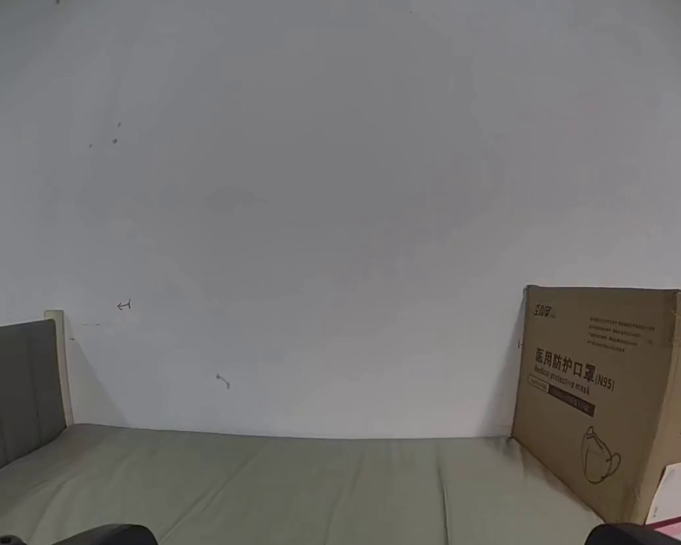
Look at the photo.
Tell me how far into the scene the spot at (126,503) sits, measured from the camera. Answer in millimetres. approximately 581 mm
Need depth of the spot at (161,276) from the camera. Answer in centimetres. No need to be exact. approximately 106 cm
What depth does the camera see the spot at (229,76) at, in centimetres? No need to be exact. approximately 109 cm
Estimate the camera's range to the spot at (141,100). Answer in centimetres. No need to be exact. approximately 109 cm
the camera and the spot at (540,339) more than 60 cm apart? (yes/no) yes
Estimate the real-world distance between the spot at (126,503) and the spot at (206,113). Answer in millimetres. approximately 1078 mm
